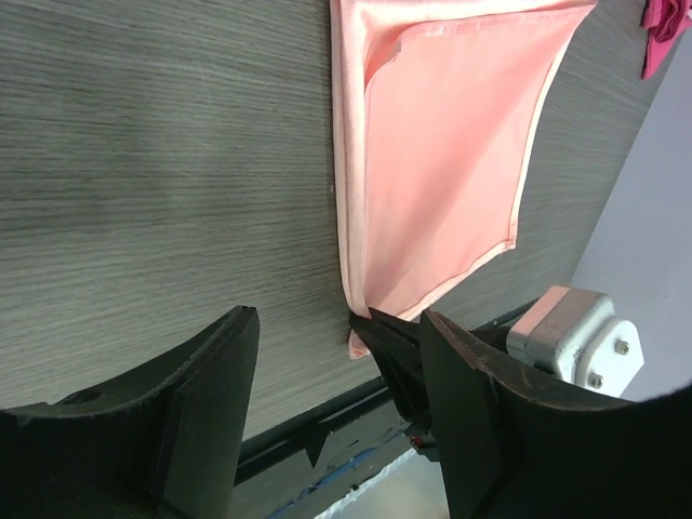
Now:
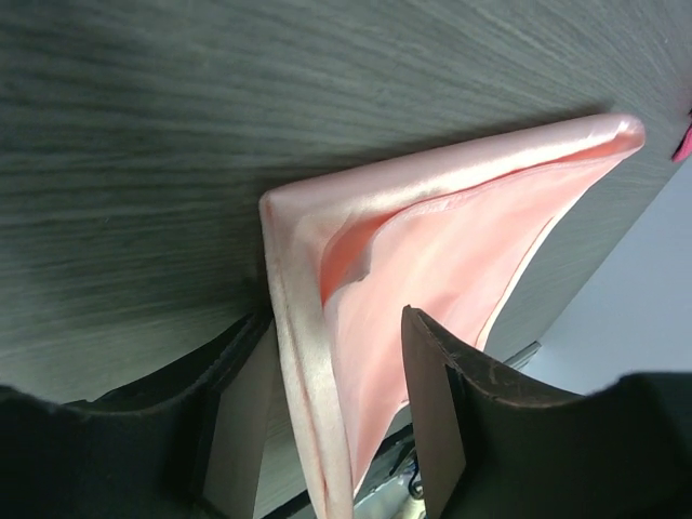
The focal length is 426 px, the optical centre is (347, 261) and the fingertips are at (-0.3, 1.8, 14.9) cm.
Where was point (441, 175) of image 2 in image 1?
[438, 3]
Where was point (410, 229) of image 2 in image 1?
[421, 50]
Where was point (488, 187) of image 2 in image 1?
[472, 22]
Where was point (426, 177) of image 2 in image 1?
[429, 1]
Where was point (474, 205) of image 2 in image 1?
[467, 44]
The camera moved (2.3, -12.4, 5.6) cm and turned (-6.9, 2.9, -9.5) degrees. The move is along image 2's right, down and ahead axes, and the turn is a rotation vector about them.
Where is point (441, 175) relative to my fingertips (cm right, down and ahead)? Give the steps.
Match in image 1: (438, 3)
Lens distortion: small
With the camera's turn undone = (438, 3) rotated by (6.9, -2.9, 9.5) degrees = (471, -50)
Parallax in y = -50 - 175 = -225 px
Pixels from centre = -50 - 261 = -311 px
Depth = (focal length · move down - pixels from centre · move ahead) / parallax = (426 · (-12.4) - (-311) · 5.6) / (-225) = (-5282.4 - (-1741.6)) / (-225) = -3540.8 / (-225) = 15.7 cm
Right of the camera = (x - centre x) · depth / focal length = (441 - 347) · 15.7 / 426 = 3.5 cm
Down from the camera = (y - centre y) · depth / focal length = (175 - 261) · 15.7 / 426 = -3.2 cm
Offset = (right, down, depth) - fingertips = (3.5, -3.2, 15.7) - (-0.3, 1.8, 14.9) = (3.8, -5.0, 0.8) cm
Between the fingers? no
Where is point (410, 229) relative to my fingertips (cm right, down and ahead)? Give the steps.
Match in image 1: (421, 50)
Lens distortion: small
With the camera's turn undone = (421, 50) rotated by (6.9, -2.9, 9.5) degrees = (443, -1)
Parallax in y = -1 - 229 = -230 px
Pixels from centre = -1 - 261 = -262 px
Depth = (focal length · move down - pixels from centre · move ahead) / parallax = (426 · (-12.4) - (-262) · 5.6) / (-230) = (-5282.4 - (-1467.2)) / (-230) = -3815.2 / (-230) = 16.6 cm
Right of the camera = (x - centre x) · depth / focal length = (410 - 347) · 16.6 / 426 = 2.5 cm
Down from the camera = (y - centre y) · depth / focal length = (229 - 261) · 16.6 / 426 = -1.2 cm
Offset = (right, down, depth) - fingertips = (2.5, -1.2, 16.6) - (-0.3, 1.8, 14.9) = (2.8, -3.0, 1.7) cm
Between the fingers? no
